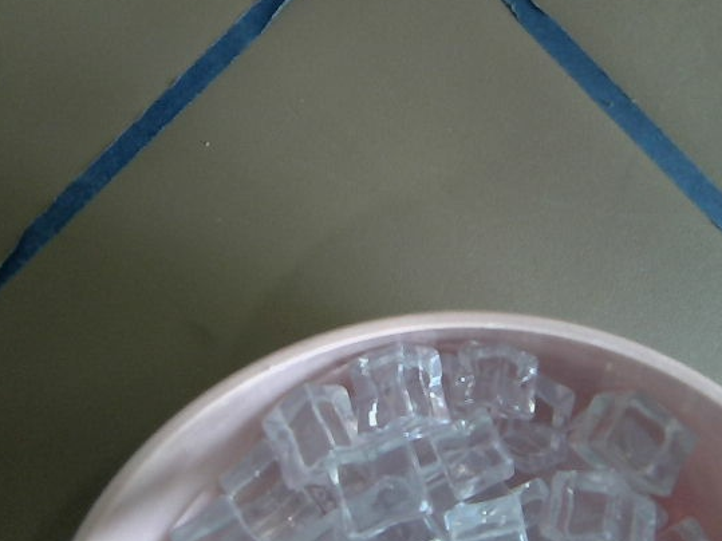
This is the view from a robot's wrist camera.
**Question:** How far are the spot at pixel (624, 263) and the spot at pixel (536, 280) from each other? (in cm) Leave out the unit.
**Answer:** 3.4

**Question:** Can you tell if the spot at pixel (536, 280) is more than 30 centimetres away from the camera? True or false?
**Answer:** false

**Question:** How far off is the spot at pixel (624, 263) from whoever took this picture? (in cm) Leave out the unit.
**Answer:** 23.1

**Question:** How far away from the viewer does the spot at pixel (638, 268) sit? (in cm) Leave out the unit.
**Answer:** 23.1

